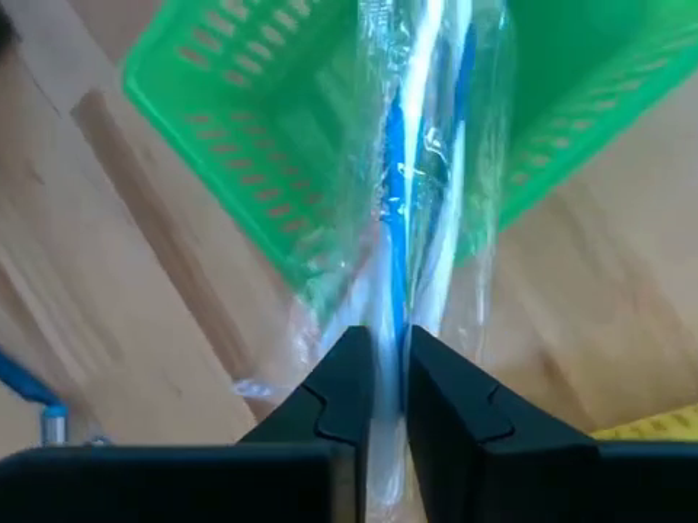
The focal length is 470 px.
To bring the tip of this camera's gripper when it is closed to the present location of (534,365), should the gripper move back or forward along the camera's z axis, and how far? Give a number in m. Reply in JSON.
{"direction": "forward", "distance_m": 0.067}

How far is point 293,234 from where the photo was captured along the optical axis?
0.148 meters

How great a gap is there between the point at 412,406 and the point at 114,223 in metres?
0.184

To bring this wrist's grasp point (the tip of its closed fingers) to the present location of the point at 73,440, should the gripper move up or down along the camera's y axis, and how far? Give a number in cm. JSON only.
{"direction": "down", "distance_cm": 7.9}

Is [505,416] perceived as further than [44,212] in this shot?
No

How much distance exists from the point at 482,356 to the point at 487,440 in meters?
0.129

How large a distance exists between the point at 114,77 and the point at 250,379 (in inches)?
5.80

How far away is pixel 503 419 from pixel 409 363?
0.087ft

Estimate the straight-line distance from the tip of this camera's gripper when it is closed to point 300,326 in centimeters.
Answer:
9.7

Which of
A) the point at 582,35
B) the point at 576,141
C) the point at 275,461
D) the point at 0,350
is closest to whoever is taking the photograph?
the point at 275,461

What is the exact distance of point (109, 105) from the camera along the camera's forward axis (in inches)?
8.17

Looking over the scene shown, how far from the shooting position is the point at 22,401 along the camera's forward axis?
257 millimetres

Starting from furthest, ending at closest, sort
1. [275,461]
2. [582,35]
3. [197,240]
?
1. [197,240]
2. [582,35]
3. [275,461]

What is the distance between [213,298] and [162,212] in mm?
45

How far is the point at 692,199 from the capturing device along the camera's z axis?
0.153 metres

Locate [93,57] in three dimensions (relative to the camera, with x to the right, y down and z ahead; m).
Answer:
(-0.113, -0.090, 0.205)

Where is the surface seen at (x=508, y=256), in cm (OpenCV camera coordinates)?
(5.8, -0.2, 17.2)

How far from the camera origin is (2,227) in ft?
0.782

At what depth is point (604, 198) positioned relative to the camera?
0.160m

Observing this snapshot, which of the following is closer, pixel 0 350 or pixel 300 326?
pixel 300 326

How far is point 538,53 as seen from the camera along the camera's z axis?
15.6cm

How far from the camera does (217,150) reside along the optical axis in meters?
0.150

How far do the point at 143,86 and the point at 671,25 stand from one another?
15.9 cm

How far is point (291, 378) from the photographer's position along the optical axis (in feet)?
0.678

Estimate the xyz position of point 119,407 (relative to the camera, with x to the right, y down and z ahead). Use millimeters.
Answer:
(-117, 75, 237)

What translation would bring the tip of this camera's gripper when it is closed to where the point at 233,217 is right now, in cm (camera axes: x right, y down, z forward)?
(-4.4, -3.2, 3.2)

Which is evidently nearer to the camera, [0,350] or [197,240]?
[197,240]
